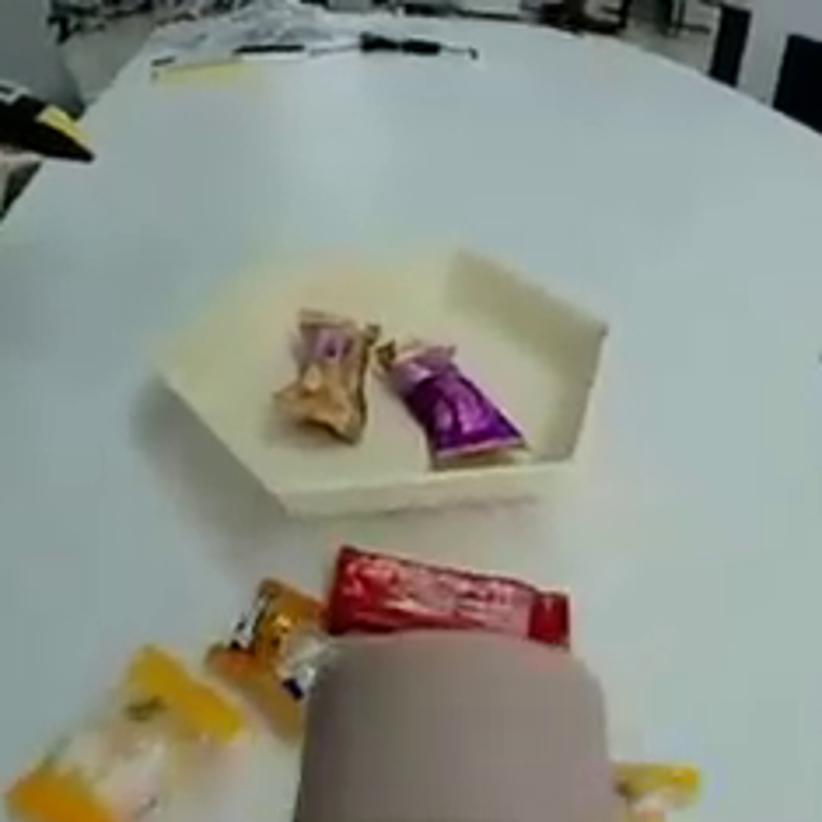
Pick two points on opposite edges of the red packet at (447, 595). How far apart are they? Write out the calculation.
True size ≈ 8.4 cm
Edges: (335, 590), (569, 602)
Size in the image = √((569 - 335)² + (602 - 590)²) = 234 px
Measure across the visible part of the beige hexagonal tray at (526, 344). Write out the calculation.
True size ≈ 19.9 cm
Edges: (181, 396), (596, 368)
Size in the image = √((596 - 181)² + (396 - 368)²) = 416 px
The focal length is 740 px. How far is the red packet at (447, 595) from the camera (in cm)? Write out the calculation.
Depth = focal length × true size / size in the image = 740 × 8.4 / 234 = 26.6 cm
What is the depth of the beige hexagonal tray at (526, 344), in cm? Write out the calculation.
Depth = focal length × true size / size in the image = 740 × 19.9 / 416 = 35.4 cm
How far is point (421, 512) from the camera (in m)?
0.307
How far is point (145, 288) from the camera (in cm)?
42.6
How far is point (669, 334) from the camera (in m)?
0.446
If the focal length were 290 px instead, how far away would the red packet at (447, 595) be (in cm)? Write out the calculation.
Depth = focal length × true size / size in the image = 290 × 8.4 / 234 = 10.4 cm
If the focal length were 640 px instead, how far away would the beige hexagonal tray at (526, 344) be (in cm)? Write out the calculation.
Depth = focal length × true size / size in the image = 640 × 19.9 / 416 = 30.6 cm
